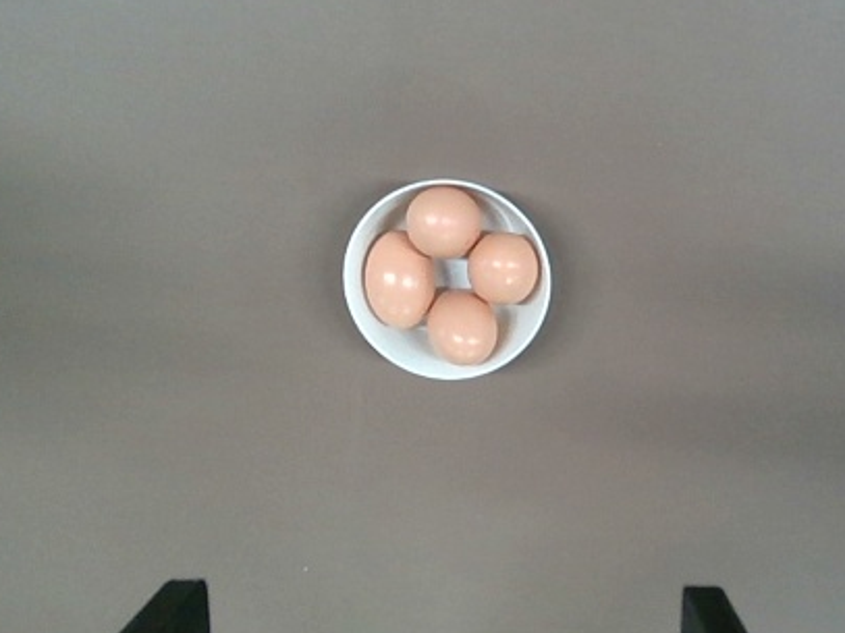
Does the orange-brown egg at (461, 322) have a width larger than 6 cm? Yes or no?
No.

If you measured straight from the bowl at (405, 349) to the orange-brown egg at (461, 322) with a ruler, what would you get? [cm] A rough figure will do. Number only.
4

